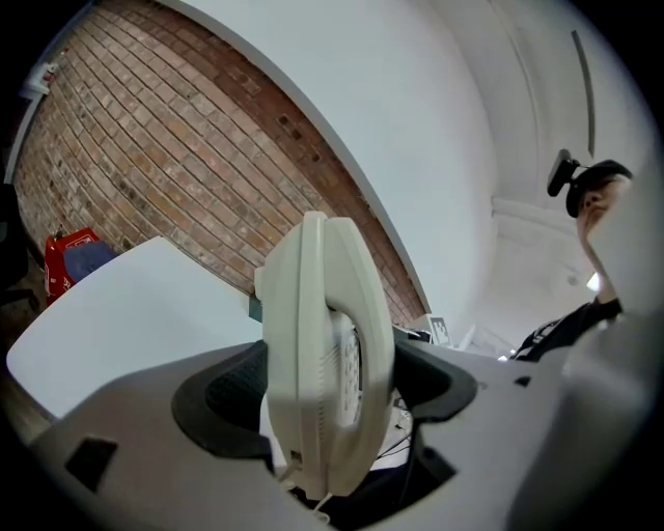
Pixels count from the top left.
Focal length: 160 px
From the lens, the point at 302,320 is about 7.3 cm away.
From where the picture was taken, the point at 237,240 is about 55.6 cm away.
The point at 463,159 lies at roughly 73.9 cm from the camera.
